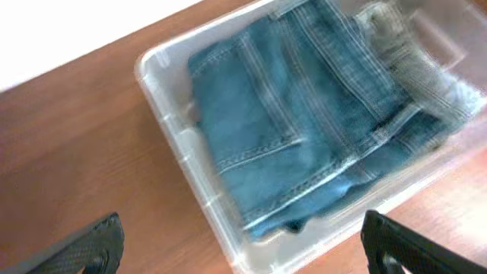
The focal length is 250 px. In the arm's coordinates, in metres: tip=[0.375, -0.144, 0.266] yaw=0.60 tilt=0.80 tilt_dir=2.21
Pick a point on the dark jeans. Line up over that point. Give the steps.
Dark jeans: at (297, 129)
Spot straight below the gripper: (249, 225)
Error right in the image ≈ 0.050 m
Error up in the image ≈ 0.096 m
Image right, in the arm's axes = (cos(yaw), sin(yaw)) = (cos(0.60), sin(0.60)) = (0.825, 0.565)
Image up, in the arm's axes = (-sin(yaw), cos(yaw)) = (-0.565, 0.825)
Move = error right × image right + error up × image up = 0.050 × (0.825, 0.565) + 0.096 × (-0.565, 0.825) = (-0.013, 0.107) m
Target = tip + move = (0.375, -0.144) + (-0.013, 0.107) = (0.362, -0.037) m
Distance to move = √((-0.013)² + 0.107²) = 0.108 m
Lined up before the move (within 0.02 m)? 0.108 ≥ 0.02, so no
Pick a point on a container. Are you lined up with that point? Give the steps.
Container: at (163, 114)
Spot straight below the gripper: (249, 225)
Error right in the image ≈ -0.092 m
Error up in the image ≈ 0.111 m
Image right, in the arm's axes = (cos(yaw), sin(yaw)) = (cos(0.60), sin(0.60)) = (0.825, 0.565)
Image up, in the arm's axes = (-sin(yaw), cos(yaw)) = (-0.565, 0.825)
Move = error right × image right + error up × image up = -0.092 × (0.825, 0.565) + 0.111 × (-0.565, 0.825) = (-0.139, 0.040) m
Target = tip + move = (0.375, -0.144) + (-0.139, 0.040) = (0.236, -0.104) m
Distance to move = √((-0.139)² + 0.040²) = 0.145 m
Lined up (within 0.02 m)? 0.145 ≥ 0.02, so no
